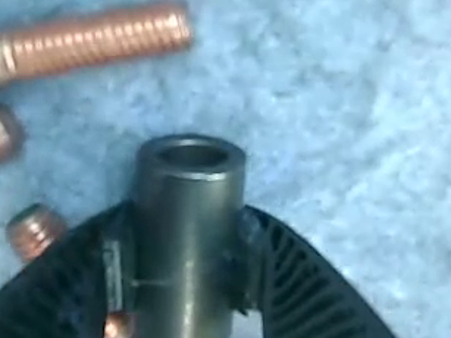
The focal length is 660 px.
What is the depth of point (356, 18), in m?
0.104
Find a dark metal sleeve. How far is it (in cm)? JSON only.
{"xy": [190, 175], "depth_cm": 10.0}
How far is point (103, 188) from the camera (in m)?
0.117
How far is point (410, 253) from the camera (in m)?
0.121
